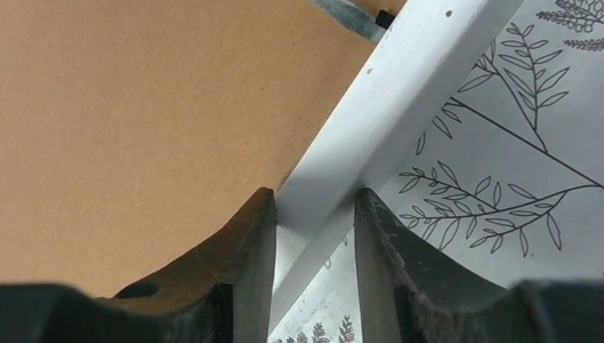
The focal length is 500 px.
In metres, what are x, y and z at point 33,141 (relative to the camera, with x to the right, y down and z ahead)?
(-0.122, -0.014, 0.227)

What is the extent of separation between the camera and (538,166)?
13.4 cm

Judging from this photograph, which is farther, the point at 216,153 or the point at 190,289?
the point at 216,153

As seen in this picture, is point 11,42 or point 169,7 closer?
point 169,7

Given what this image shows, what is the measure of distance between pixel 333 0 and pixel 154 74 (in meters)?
0.078

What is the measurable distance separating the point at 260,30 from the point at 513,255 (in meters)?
0.101

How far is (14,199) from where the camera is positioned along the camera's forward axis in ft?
0.789

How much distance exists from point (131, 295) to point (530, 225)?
0.108 m

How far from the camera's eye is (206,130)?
169mm

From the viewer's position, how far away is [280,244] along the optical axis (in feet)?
0.495

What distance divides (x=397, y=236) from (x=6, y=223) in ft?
0.714

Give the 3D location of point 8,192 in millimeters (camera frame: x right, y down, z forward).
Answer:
(-142, 10, 243)

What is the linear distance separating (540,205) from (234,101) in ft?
0.320

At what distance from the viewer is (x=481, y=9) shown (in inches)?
4.54

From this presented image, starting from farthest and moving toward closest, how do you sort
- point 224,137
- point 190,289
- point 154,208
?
1. point 154,208
2. point 224,137
3. point 190,289

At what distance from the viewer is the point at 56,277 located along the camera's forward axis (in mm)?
226

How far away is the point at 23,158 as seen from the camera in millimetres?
233

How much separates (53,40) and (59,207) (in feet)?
0.239

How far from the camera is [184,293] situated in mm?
74

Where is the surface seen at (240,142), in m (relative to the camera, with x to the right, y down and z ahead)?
(-0.020, -0.010, 0.162)

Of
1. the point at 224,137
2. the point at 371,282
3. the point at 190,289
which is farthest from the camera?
the point at 224,137

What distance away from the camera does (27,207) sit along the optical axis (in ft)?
0.768
